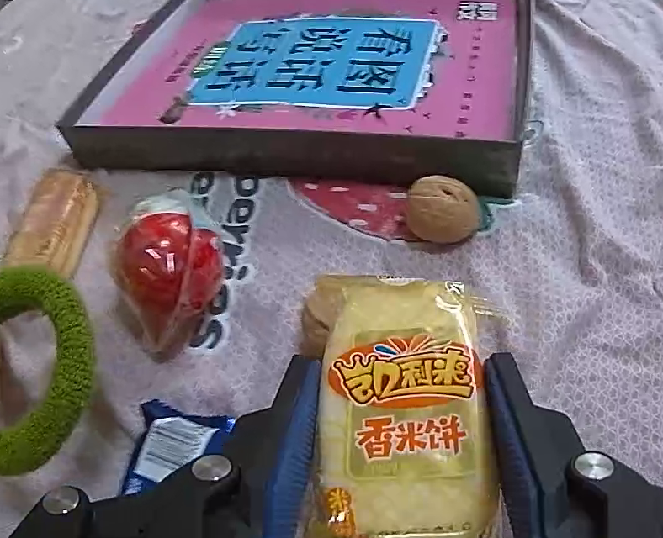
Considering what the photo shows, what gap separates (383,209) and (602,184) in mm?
114

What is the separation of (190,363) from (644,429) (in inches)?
7.18

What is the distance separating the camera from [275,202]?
272mm

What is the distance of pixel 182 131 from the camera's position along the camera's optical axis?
0.920 feet

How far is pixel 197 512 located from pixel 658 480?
6.17 inches

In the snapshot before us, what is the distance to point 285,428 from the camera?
92 millimetres

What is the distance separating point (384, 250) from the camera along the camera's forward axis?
0.775 feet

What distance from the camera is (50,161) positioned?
0.34 metres

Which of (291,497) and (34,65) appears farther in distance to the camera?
(34,65)

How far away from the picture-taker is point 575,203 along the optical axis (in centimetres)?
22.8

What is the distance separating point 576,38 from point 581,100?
7.6 centimetres

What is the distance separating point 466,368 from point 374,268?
0.12 metres

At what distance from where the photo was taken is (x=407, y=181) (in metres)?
0.26

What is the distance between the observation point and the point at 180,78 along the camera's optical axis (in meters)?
0.37

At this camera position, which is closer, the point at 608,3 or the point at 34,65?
the point at 608,3

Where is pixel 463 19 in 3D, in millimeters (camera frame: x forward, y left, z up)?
(347, -95, 188)

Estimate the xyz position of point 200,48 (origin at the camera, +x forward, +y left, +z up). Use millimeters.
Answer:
(388, 112, 178)

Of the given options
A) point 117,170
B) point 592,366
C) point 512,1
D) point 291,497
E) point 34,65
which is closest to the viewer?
point 291,497

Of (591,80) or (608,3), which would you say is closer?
(591,80)

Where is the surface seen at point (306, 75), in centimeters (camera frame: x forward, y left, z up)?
(33.3, 1.9, 13.0)

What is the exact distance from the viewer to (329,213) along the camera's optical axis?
0.849ft

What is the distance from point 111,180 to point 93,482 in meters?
0.20

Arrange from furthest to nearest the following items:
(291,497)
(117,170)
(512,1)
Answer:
(512,1) → (117,170) → (291,497)
